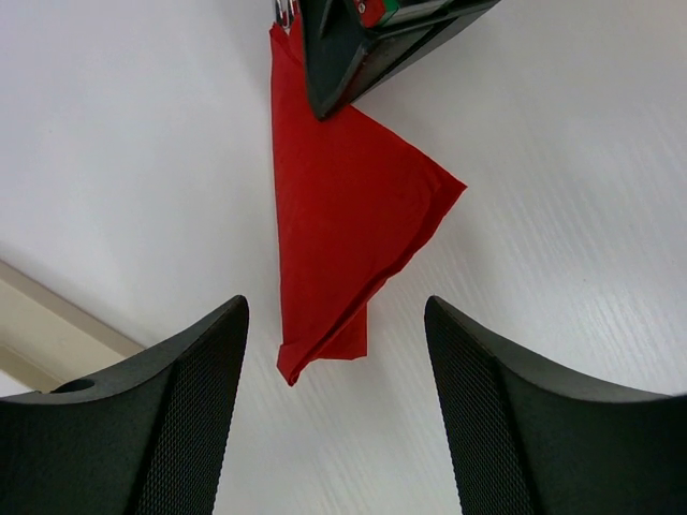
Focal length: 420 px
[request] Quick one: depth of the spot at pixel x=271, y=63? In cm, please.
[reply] Roughly 23.4 centimetres from the viewpoint.
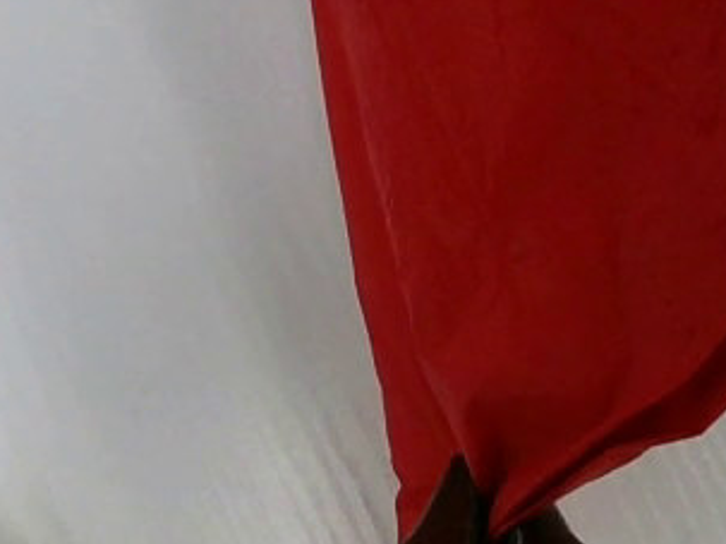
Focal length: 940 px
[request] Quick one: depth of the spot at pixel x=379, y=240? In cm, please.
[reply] Roughly 16.6 centimetres from the viewpoint.
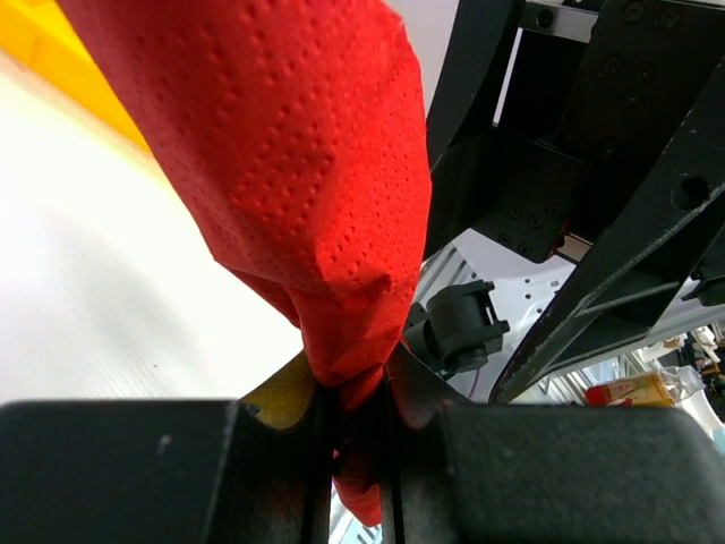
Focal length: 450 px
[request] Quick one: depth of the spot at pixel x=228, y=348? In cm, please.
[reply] Roughly 41.3 centimetres from the viewpoint.
